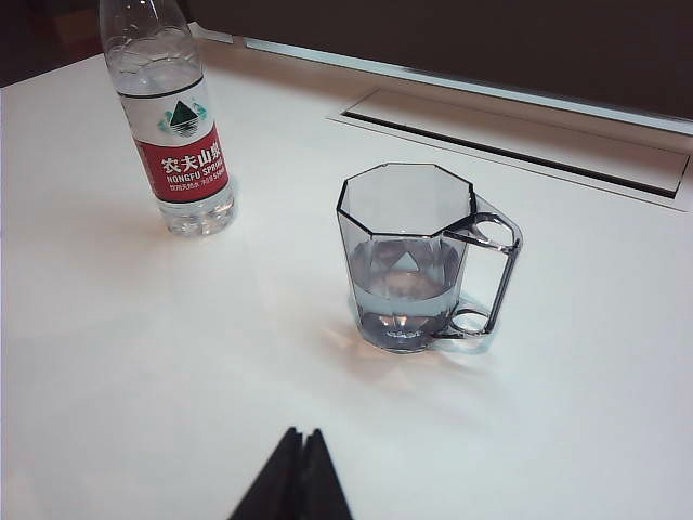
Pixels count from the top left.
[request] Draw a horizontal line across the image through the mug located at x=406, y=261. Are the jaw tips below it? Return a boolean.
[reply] True
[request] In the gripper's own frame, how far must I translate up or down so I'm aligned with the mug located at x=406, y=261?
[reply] Down 6.0 cm
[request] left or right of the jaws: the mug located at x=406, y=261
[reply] Right
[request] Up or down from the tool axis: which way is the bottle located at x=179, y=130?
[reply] Down
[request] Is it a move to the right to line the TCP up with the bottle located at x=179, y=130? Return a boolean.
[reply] False
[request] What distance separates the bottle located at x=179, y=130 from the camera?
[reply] About 37.3 cm
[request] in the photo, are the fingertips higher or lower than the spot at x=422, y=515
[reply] Higher
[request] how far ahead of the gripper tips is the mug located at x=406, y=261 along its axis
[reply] About 16.7 cm
